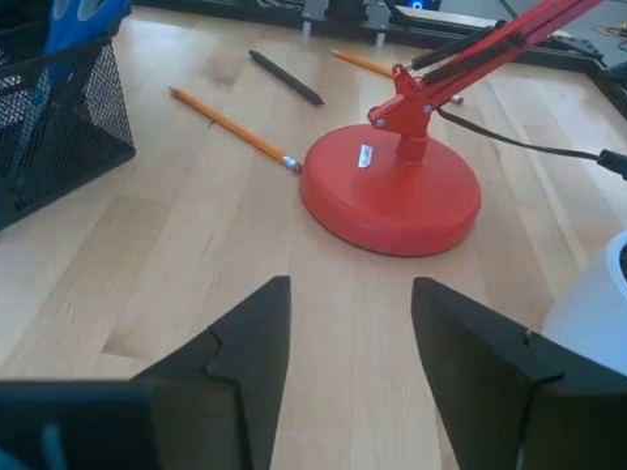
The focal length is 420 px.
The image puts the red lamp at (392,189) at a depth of 32.8 cm.
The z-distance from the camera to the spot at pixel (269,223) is 32.1 cm.
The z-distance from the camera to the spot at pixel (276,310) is 9.4 cm.
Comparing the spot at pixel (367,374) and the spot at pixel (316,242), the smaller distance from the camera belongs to the spot at pixel (367,374).
